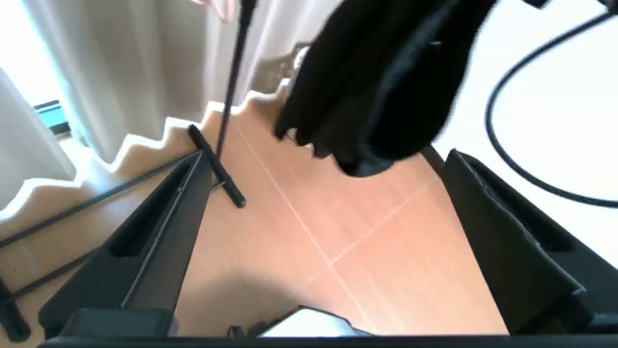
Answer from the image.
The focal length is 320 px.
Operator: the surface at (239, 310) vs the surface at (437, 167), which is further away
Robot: The surface at (437, 167).
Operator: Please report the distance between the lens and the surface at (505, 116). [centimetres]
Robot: Approx. 128 cm.
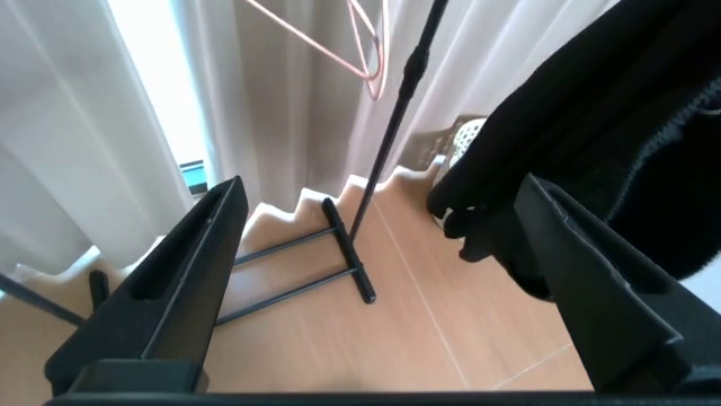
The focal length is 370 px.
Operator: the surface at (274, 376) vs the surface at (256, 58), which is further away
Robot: The surface at (274, 376).
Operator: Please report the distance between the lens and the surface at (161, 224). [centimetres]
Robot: Approx. 105 cm.
